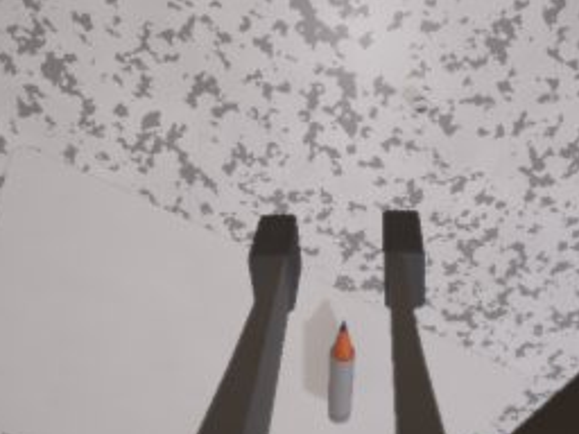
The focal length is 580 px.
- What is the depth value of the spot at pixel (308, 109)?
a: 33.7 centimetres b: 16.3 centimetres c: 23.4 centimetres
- a
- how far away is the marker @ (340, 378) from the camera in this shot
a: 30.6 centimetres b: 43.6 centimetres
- b
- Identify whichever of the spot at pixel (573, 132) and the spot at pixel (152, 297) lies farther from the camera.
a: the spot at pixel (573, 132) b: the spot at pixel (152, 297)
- b
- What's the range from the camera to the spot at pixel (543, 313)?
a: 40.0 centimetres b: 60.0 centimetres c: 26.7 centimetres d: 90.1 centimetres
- a
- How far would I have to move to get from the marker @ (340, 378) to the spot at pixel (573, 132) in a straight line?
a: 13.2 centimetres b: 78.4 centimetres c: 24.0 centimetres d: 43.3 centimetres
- c
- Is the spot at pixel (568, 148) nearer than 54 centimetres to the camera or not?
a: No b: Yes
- b
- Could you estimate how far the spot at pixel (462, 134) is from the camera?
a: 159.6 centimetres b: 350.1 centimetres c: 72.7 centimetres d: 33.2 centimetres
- d
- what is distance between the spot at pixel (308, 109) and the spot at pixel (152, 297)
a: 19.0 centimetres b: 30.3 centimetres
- a
